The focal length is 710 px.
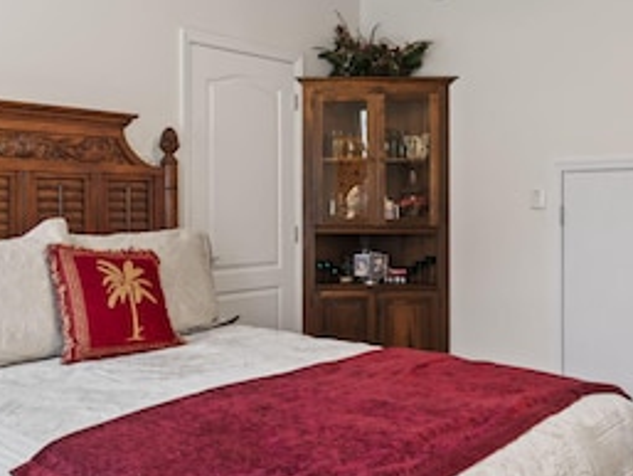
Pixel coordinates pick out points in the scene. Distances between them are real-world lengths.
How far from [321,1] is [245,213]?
1.59 metres

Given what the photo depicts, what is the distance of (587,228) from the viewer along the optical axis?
13.9 ft

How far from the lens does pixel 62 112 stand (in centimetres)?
314

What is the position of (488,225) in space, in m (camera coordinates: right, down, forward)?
(1.03, -0.08, 4.59)

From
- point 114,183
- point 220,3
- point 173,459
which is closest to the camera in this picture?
point 173,459

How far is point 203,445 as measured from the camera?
1.56 metres

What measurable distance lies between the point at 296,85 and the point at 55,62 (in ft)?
5.66

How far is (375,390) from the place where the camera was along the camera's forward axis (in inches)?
81.3

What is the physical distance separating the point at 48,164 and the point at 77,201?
22cm

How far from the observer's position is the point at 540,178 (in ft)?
14.4

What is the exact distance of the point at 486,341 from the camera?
15.1 ft

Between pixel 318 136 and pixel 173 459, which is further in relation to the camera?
pixel 318 136

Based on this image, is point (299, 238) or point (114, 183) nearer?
point (114, 183)

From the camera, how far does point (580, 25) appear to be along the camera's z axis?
4.23 metres

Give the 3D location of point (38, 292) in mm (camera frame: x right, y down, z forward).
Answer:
(-1013, 197, 2444)

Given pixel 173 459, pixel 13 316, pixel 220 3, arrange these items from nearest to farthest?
1. pixel 173 459
2. pixel 13 316
3. pixel 220 3

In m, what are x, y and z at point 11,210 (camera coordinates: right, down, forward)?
(-1.34, -0.12, 2.92)

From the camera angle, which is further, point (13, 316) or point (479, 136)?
point (479, 136)

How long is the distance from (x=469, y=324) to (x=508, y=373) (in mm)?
2382

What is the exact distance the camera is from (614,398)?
7.19 ft

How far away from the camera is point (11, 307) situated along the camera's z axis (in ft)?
7.69

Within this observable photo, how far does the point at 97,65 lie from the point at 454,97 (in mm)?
2354

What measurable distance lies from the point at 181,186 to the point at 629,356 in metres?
2.60
